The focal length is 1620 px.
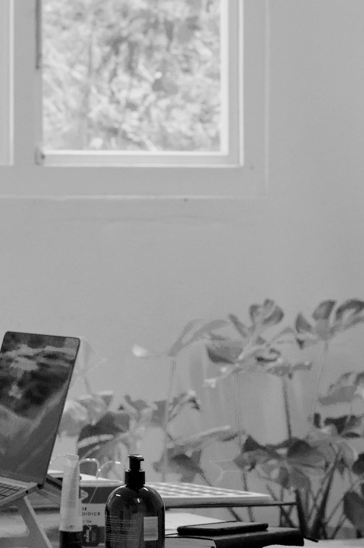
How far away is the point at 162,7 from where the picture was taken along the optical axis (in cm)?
491

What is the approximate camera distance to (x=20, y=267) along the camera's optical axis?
4.71 m

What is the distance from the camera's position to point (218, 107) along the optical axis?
4.97 m

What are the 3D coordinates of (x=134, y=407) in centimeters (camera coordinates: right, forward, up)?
(-13, 467, -38)

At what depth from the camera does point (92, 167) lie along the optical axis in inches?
188

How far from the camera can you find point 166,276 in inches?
190

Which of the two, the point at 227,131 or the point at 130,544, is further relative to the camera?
the point at 227,131

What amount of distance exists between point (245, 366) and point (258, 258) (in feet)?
1.25

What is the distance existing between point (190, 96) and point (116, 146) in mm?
279

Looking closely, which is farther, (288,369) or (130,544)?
(288,369)

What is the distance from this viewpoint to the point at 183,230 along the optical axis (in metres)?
4.83

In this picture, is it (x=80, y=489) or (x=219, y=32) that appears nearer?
(x=80, y=489)

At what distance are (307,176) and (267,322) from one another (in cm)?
50

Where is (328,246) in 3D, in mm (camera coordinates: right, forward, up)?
(449, 4941, 84)

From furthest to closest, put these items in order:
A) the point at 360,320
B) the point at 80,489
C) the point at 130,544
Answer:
the point at 360,320 → the point at 80,489 → the point at 130,544

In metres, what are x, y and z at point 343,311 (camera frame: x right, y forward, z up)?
(0.48, 4.78, -0.11)

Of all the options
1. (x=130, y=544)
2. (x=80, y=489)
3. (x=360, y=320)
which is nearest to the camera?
(x=130, y=544)

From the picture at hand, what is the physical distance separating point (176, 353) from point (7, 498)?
251 cm

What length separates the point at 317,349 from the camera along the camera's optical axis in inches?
193

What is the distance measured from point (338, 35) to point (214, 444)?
4.25 feet

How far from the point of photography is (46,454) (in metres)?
2.44

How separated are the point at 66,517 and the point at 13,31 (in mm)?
2477

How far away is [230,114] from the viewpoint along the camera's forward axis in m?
4.95
